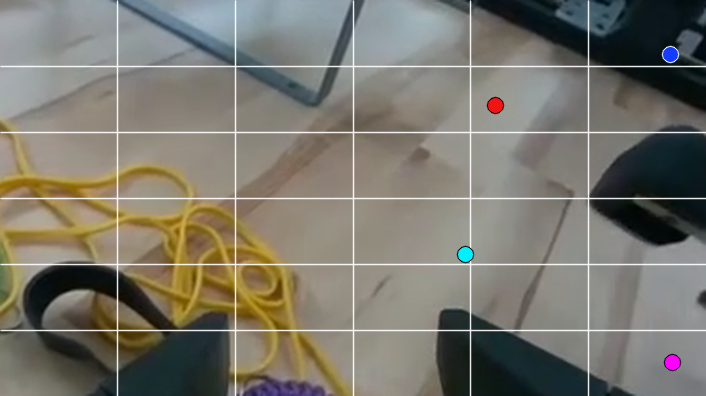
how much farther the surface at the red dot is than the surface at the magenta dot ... 16.8 cm
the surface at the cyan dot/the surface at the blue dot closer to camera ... The surface at the cyan dot
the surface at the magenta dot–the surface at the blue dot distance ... 40.0 cm
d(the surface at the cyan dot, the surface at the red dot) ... 18.5 cm
